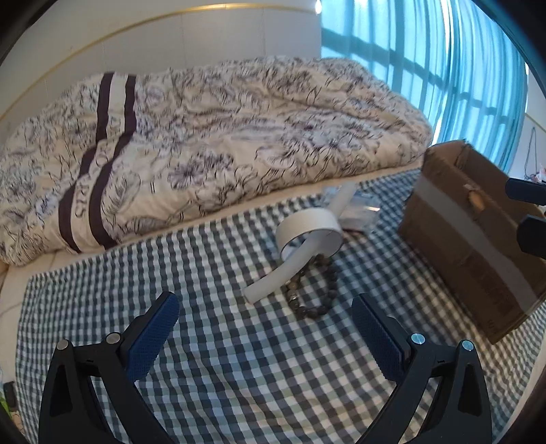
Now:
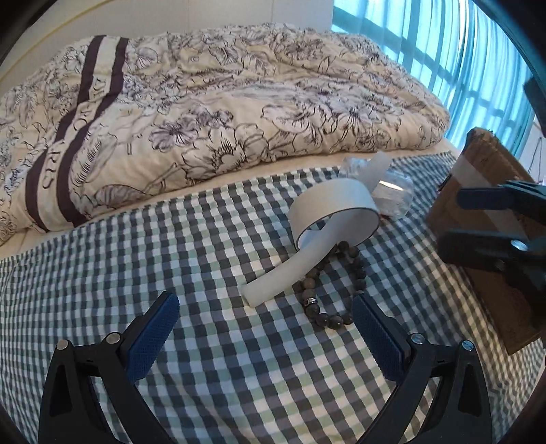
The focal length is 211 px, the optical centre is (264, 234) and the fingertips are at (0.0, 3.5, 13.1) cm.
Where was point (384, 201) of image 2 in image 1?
[355, 220]
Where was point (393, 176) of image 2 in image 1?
[364, 199]
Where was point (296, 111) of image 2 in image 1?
[283, 150]
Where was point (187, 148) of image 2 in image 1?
[199, 187]
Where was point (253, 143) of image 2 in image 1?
[250, 181]
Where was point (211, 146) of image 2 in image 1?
[217, 185]
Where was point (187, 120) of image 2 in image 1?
[197, 163]
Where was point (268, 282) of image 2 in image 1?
[262, 285]
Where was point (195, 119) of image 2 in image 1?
[203, 162]
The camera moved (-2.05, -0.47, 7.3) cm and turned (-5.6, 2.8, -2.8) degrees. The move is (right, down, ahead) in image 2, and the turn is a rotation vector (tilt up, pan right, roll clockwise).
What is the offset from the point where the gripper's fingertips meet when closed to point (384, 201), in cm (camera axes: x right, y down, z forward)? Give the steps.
Match in image 1: (355, 220)
Lens distortion: too large to triangulate
Depth by eye ≈ 20.7 cm
Right of the camera ≈ 13.5 cm
Down from the camera ≈ -3.7 cm
Offset = (right, down, depth) - fingertips = (13.5, -3.7, 20.7) - (0.0, 3.5, 13.1) = (13.5, -7.2, 7.6) cm
Is that point where the fingertips would close? no
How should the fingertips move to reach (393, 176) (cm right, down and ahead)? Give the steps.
Match in image 1: (364, 199)
Lens distortion: too large to triangulate
Depth by eye ≈ 20.1 cm
Right of the camera ≈ 14.7 cm
Down from the camera ≈ -6.6 cm
Offset = (right, down, depth) - fingertips = (14.7, -6.6, 20.1) - (0.0, 3.5, 13.1) = (14.7, -10.1, 7.0) cm
Is that point where the fingertips would close? no
